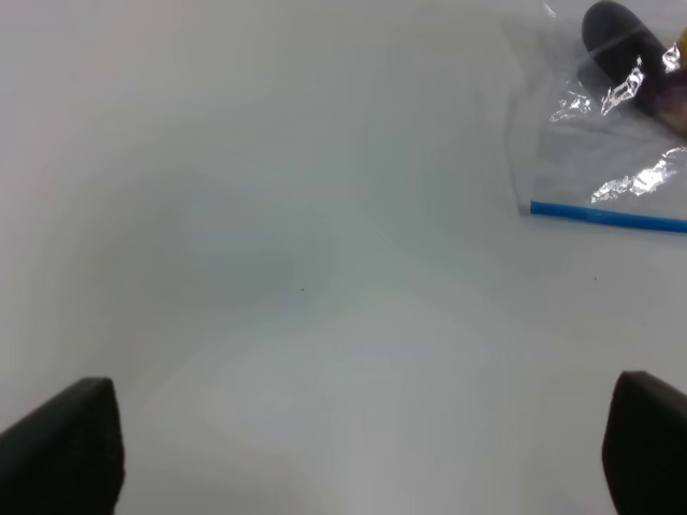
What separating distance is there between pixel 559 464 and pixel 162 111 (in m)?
0.369

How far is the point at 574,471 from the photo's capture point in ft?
1.212

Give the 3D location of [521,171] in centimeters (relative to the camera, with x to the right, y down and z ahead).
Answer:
(12.7, -6.7, 48.2)

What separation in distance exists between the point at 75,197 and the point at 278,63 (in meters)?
0.192

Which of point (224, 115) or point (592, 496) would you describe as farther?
point (224, 115)

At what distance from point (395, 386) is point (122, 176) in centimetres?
24.2

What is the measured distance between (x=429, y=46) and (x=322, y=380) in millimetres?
312

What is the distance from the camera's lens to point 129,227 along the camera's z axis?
44.2 cm

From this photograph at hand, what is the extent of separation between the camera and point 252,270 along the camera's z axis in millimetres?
430

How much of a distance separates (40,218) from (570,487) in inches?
14.73

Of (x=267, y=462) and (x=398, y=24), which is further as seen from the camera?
(x=398, y=24)

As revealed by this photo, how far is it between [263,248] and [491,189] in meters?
0.169

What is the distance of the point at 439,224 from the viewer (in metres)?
0.452

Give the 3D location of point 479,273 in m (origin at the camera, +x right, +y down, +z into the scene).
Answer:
(0.087, 0.008, 0.436)

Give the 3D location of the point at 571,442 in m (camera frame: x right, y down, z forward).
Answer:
(0.128, 0.104, 0.379)

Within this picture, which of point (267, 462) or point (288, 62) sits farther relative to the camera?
point (288, 62)

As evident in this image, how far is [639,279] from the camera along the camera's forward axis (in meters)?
0.442

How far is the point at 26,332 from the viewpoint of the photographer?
0.399m

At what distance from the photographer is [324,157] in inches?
18.84

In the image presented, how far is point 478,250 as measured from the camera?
0.443 m

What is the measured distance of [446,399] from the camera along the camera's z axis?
390mm
